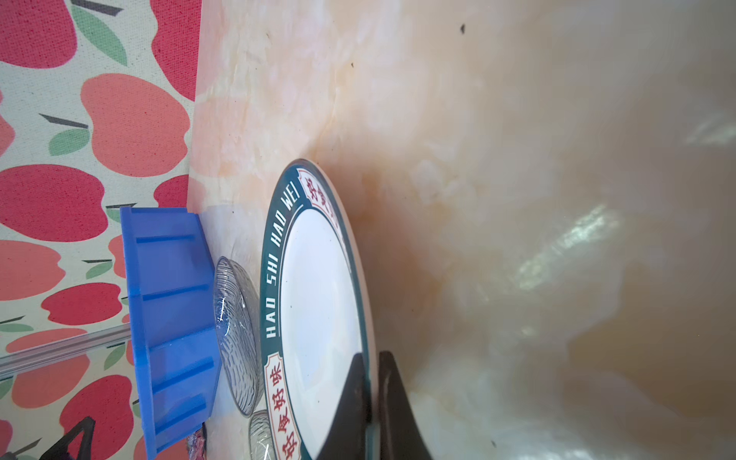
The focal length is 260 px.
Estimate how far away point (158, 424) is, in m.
0.397
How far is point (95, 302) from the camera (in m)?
0.667
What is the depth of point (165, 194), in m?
0.545
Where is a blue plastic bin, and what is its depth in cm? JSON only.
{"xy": [170, 270], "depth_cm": 35.2}
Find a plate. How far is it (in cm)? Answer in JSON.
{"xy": [315, 307], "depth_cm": 16.2}
